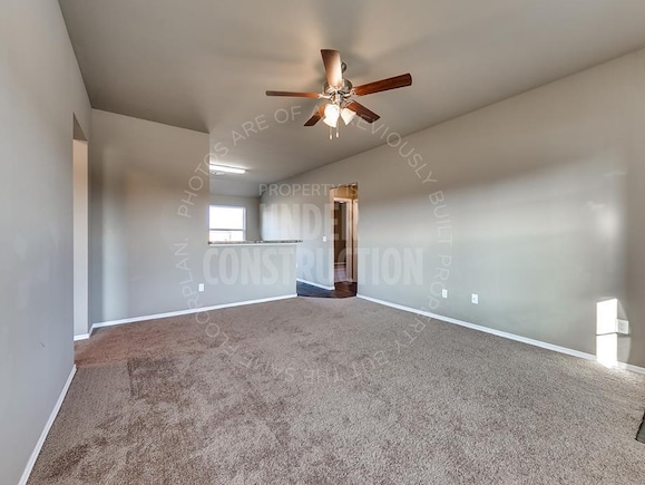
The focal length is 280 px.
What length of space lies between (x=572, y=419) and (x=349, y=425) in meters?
1.36

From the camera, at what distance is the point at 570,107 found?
2751 millimetres

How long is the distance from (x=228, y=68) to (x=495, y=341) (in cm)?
378

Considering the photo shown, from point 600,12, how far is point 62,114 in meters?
3.82

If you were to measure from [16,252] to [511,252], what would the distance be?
156 inches

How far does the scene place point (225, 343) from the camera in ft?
9.45

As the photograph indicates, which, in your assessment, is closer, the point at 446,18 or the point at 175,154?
the point at 446,18

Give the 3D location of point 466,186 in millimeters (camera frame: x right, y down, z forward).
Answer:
(1778, -689, 3571)

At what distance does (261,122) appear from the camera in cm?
370

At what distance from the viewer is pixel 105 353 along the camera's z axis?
257 centimetres

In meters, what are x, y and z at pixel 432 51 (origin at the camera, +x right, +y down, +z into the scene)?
(0.90, -1.56, 2.35)

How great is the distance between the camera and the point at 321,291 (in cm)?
564

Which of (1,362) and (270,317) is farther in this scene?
(270,317)

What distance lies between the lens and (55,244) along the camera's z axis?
5.74ft

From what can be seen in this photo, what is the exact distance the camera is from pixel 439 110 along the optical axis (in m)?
3.43

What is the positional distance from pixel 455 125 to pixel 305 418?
3.70 meters

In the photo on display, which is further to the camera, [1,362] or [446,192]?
[446,192]

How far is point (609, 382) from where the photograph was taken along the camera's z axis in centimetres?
221

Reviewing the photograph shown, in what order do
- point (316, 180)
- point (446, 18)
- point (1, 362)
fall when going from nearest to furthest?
point (1, 362) < point (446, 18) < point (316, 180)

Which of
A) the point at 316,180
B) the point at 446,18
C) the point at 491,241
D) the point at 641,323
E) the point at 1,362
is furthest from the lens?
the point at 316,180

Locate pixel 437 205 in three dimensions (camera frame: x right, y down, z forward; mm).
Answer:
(1562, -500, 3918)

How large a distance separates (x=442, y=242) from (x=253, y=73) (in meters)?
3.03

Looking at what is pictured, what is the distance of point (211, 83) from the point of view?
2.76 m
